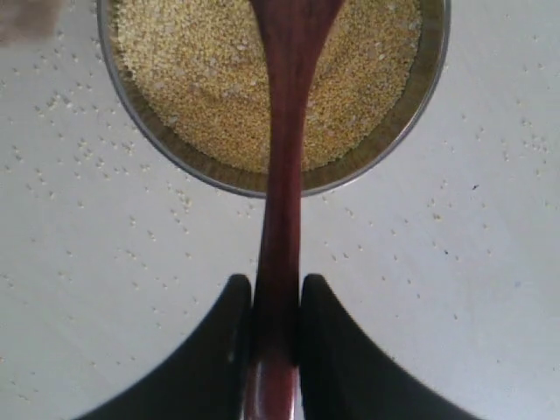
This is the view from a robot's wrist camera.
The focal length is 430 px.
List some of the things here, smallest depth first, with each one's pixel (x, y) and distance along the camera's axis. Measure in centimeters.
1. round metal bowl: [425, 72]; 18.6 cm
2. yellow grain: [199, 65]; 19.0 cm

